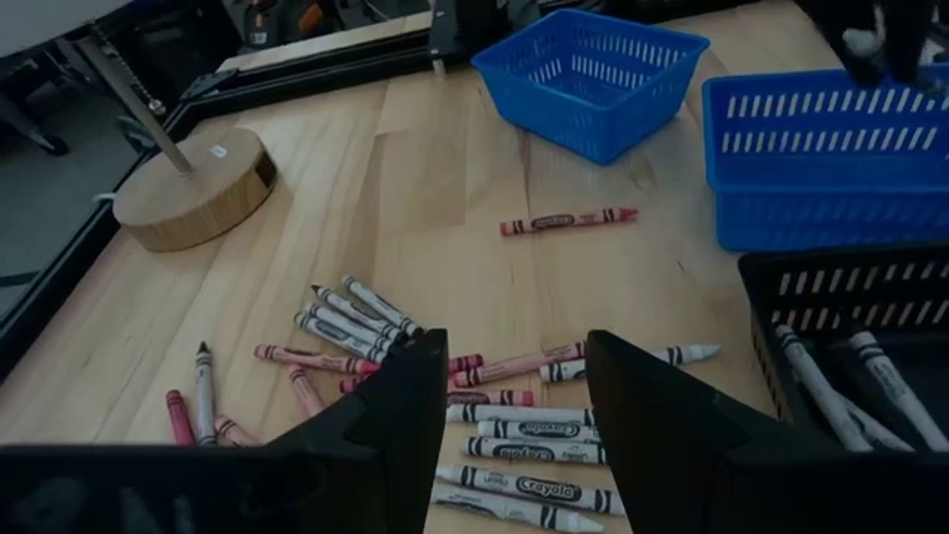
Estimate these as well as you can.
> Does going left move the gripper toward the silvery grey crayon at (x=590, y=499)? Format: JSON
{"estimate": false}
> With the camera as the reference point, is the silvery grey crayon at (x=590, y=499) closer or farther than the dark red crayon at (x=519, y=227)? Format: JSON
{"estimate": "closer"}
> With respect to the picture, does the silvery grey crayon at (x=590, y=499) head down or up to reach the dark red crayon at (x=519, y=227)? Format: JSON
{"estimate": "up"}
